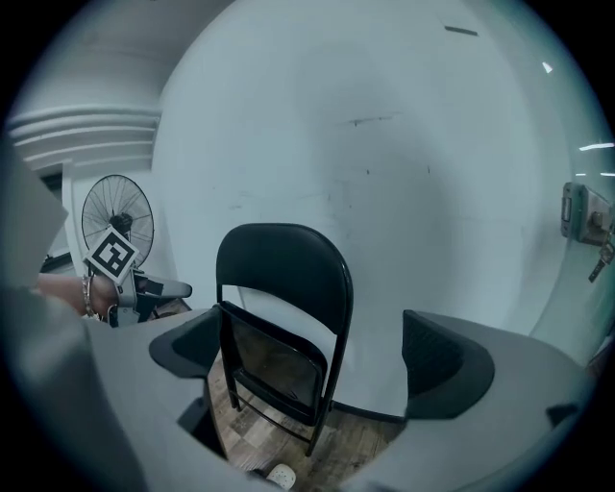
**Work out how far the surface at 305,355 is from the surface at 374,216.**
11.6 in

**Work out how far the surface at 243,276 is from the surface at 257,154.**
13.1 in

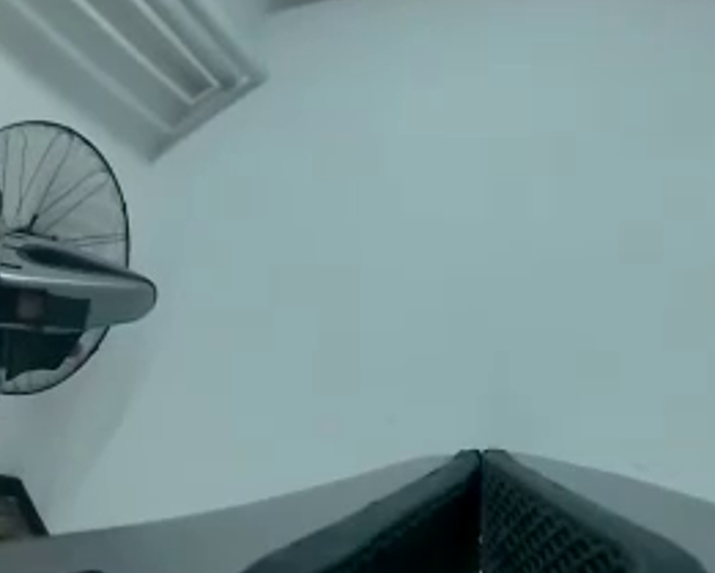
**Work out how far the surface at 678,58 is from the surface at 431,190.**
28.7 in

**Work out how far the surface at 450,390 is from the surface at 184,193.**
50.1 in

